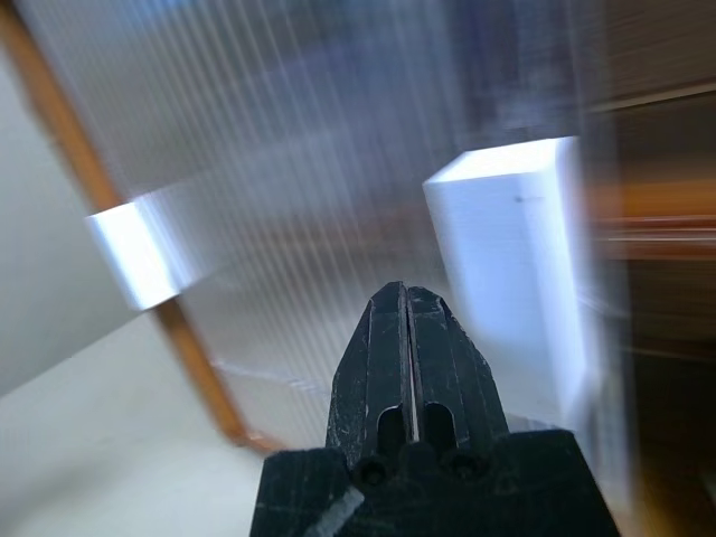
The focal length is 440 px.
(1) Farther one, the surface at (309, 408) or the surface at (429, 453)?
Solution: Out of the surface at (309, 408) and the surface at (429, 453), the one further from the camera is the surface at (309, 408).
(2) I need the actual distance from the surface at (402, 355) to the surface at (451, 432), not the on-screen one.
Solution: The distance of the surface at (402, 355) from the surface at (451, 432) is about 18 millimeters.
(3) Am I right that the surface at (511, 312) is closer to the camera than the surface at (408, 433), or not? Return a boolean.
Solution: False
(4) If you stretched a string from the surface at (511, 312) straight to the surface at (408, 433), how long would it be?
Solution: The distance separating the surface at (511, 312) and the surface at (408, 433) is roughly 42 millimeters.
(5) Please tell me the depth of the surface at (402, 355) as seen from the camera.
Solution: Measured from the camera, the surface at (402, 355) is 82 millimeters away.
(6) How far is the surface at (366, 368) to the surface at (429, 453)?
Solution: A straight line from the surface at (366, 368) to the surface at (429, 453) would be 20 millimeters long.
